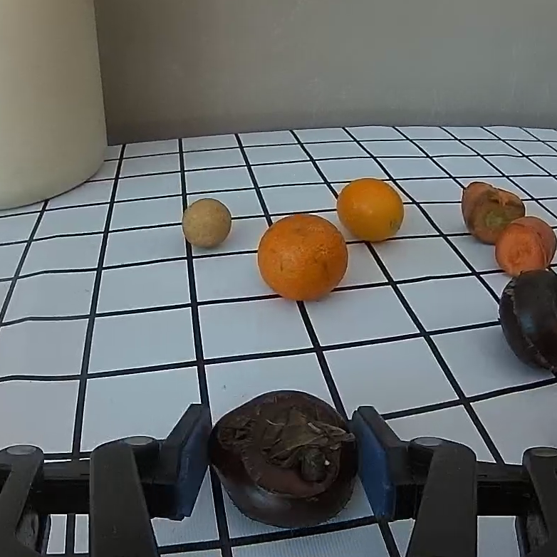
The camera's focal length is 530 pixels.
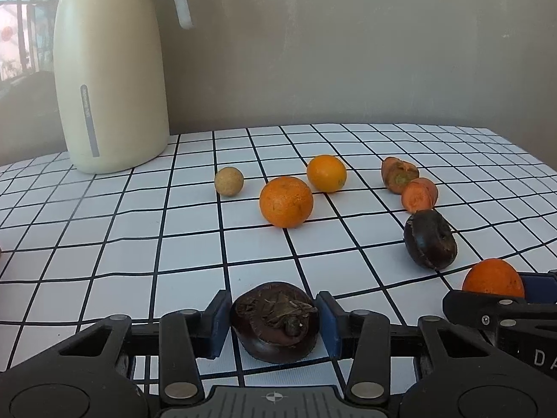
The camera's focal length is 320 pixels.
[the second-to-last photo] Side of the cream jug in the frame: left.
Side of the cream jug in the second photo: left.
